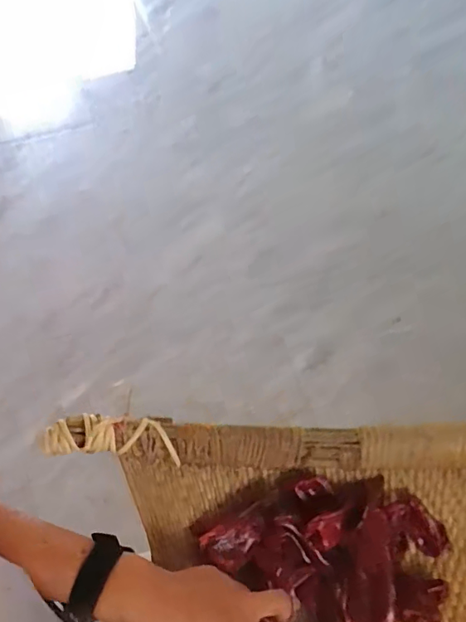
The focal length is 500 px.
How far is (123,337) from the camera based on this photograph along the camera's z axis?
1.52 m

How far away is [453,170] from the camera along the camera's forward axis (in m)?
2.09

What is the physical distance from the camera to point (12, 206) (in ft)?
5.31

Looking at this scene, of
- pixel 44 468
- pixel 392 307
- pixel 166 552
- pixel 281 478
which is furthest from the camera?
pixel 392 307

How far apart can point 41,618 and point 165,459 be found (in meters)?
0.22

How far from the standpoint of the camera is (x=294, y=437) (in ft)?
1.56

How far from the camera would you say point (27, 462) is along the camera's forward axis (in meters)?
1.19

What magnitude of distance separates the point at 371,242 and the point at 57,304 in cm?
97.1

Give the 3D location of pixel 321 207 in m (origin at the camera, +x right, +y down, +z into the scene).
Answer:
(0.248, -0.264, 1.861)

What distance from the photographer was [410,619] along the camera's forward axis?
0.41 metres

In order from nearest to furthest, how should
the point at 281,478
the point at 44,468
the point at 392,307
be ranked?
the point at 281,478 → the point at 44,468 → the point at 392,307

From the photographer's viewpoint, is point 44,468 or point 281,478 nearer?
point 281,478

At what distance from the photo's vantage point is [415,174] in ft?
6.72

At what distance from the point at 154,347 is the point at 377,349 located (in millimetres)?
640

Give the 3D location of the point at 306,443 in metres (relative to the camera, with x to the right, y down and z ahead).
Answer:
(0.066, 0.128, 0.476)

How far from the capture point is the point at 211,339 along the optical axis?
152.6cm

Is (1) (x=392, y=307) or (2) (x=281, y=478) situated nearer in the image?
(2) (x=281, y=478)

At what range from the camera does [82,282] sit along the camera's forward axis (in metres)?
1.54

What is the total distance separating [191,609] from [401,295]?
1.45 m

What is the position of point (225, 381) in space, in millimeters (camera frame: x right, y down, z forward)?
(-30, 222, 1503)

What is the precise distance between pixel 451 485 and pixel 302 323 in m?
1.11

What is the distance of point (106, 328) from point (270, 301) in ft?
1.63

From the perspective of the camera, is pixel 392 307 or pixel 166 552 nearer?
pixel 166 552
